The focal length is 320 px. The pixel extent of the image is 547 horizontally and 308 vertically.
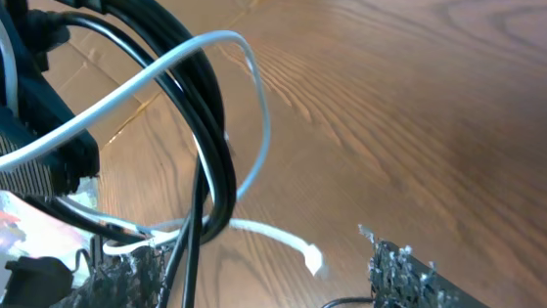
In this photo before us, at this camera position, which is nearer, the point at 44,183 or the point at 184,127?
the point at 44,183

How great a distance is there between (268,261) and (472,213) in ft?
0.717

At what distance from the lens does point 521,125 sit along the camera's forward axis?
319 mm

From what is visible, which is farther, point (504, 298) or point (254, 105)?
point (254, 105)

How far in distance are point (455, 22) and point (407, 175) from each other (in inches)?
9.56

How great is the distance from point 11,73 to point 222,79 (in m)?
0.631

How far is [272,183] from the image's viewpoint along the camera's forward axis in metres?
0.449

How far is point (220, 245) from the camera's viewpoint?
434 millimetres

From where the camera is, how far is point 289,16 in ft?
2.345

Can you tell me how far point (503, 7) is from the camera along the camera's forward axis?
414mm

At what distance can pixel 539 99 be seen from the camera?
0.325 m

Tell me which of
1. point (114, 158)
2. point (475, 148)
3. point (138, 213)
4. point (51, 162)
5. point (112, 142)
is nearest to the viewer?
point (51, 162)

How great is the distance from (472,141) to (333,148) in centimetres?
15.6

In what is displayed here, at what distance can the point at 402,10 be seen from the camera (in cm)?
51.6

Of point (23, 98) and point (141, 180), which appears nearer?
point (23, 98)

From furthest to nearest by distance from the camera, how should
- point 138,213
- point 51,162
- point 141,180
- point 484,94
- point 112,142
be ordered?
point 112,142 > point 141,180 > point 138,213 > point 484,94 > point 51,162

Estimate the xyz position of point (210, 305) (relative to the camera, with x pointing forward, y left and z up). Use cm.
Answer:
(38.7, 7.8, -18.9)

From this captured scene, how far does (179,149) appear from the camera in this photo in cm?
64.0

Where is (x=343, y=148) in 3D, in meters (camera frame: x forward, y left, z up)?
(0.418, -0.091, 0.007)

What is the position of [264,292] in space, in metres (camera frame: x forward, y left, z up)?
(0.359, 0.010, -0.158)

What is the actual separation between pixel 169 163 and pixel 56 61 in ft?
1.332

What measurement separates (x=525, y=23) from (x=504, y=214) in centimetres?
24.6

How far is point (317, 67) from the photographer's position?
54.8 cm
